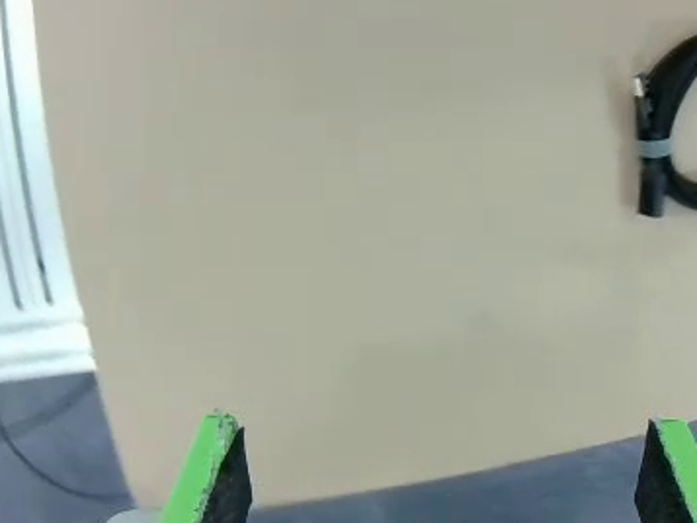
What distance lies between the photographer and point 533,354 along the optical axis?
46.5 centimetres

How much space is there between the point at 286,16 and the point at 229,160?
91 mm

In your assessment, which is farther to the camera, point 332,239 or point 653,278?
point 653,278

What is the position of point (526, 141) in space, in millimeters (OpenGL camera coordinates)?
(110, 75, -424)

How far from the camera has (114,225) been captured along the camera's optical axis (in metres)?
0.415

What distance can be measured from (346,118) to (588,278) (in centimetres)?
19.3

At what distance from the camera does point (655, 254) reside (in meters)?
0.454

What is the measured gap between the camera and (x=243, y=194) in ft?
1.370

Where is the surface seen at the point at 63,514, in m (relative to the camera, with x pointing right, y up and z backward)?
(-0.719, -0.622, -1.583)

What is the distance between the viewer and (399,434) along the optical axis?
0.472m

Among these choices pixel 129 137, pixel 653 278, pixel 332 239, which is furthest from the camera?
pixel 653 278

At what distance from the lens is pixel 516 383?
18.48 inches

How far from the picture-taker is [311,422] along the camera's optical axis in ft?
1.517

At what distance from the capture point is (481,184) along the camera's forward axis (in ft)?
1.409

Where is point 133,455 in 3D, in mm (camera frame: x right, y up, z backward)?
(-149, -132, -457)

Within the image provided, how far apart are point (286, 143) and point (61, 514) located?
1523mm

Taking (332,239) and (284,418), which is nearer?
(332,239)

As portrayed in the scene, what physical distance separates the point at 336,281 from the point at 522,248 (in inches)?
4.75

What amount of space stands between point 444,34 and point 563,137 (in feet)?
0.329

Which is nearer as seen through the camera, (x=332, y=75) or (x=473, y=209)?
(x=332, y=75)

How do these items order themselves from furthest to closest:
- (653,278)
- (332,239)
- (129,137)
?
(653,278)
(332,239)
(129,137)

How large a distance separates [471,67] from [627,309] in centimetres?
20.0

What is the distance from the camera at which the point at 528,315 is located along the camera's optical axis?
0.456 metres
